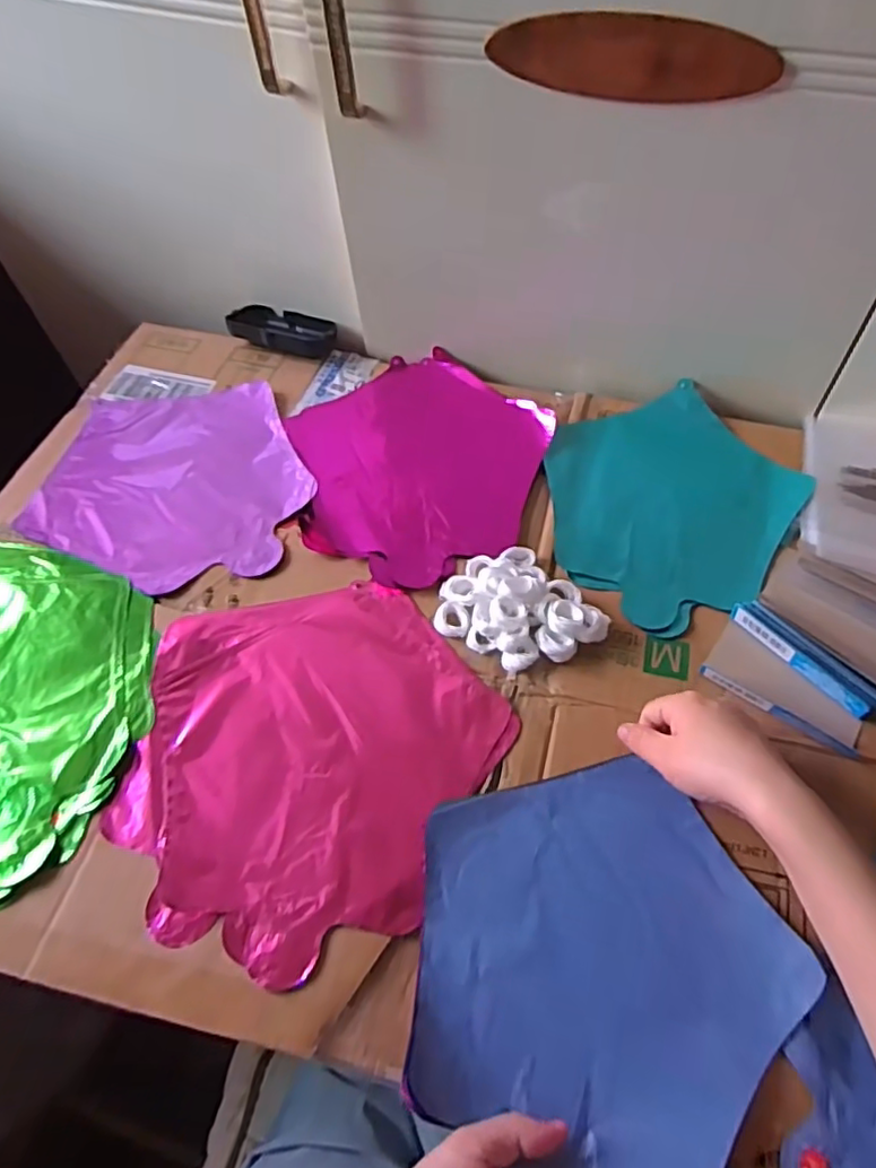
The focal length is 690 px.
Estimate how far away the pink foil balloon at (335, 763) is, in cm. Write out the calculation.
Endpoints: (371, 584), (182, 947)
True span ≈ 28.1 cm
Span in pixels = √((371 − 182)² + (947 − 584)²) = 409 px
Distance = focal length × true span ÷ span in pixels = 690 × 28.1 ÷ 409 = 47.4 cm
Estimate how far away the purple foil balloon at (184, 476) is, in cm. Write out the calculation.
Endpoints: (13, 520), (315, 481)
True span ≈ 26.8 cm
Span in pixels = √((315 − 13)² + (520 − 481)²) = 305 px
Distance = focal length × true span ÷ span in pixels = 690 × 26.8 ÷ 305 = 60.6 cm
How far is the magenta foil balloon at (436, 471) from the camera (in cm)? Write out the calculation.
Endpoints: (284, 426), (555, 426)
True span ≈ 24.4 cm
Span in pixels = 555 − 284 = 271 px
Distance = focal length × true span ÷ span in pixels = 690 × 24.4 ÷ 271 = 62.1 cm
